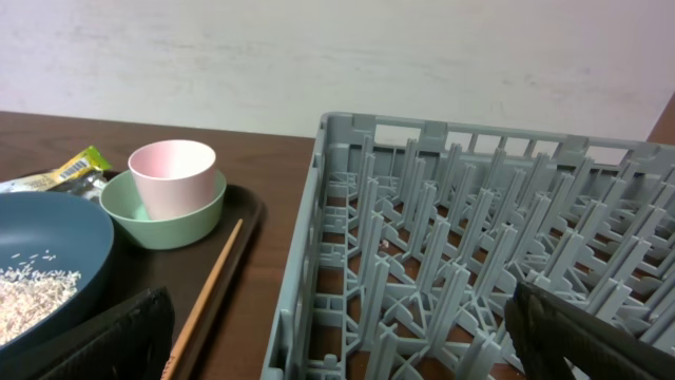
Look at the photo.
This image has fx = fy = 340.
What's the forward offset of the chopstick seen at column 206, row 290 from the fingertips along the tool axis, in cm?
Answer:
15.6cm
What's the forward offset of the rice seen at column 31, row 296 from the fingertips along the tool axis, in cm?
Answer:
13.5cm
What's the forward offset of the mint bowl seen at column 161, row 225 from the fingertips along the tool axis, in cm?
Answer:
19.5cm
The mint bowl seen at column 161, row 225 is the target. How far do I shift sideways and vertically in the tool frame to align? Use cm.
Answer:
Left by 15.8cm and down by 8.8cm
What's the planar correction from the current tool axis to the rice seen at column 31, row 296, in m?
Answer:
Left by 0.241m and down by 0.118m
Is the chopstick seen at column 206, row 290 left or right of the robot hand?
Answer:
Left
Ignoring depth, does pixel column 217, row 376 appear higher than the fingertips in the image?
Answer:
No
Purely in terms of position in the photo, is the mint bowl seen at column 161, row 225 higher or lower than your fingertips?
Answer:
Higher
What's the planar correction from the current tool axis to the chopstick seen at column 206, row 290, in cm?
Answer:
Left by 11.0cm and down by 12.9cm
